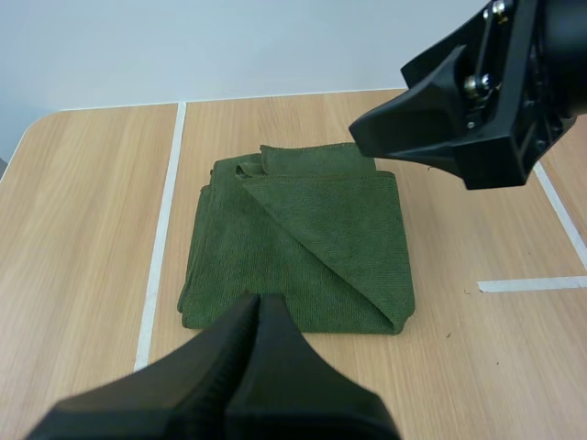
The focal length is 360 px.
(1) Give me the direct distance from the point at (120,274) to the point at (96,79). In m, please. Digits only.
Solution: 0.275
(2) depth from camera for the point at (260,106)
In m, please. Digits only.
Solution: 0.498
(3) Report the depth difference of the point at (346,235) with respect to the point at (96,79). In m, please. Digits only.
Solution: -0.116
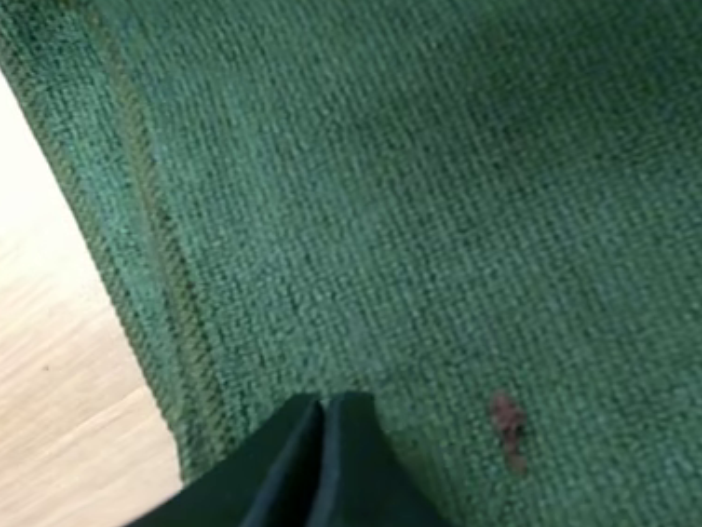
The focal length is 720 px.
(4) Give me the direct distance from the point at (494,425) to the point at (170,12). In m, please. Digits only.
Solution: 0.100
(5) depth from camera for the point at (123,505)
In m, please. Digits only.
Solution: 0.161
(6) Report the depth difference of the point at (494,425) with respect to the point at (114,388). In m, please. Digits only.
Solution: -0.050
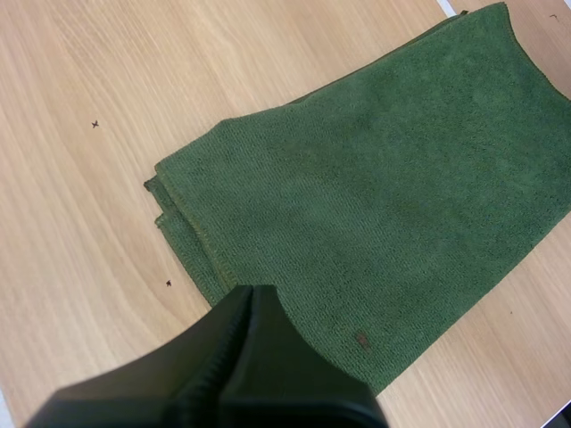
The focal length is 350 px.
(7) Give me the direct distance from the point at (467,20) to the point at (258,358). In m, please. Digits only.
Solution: 0.363
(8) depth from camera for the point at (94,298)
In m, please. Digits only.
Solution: 0.208
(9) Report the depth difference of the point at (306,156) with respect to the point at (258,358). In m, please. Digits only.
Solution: 0.171
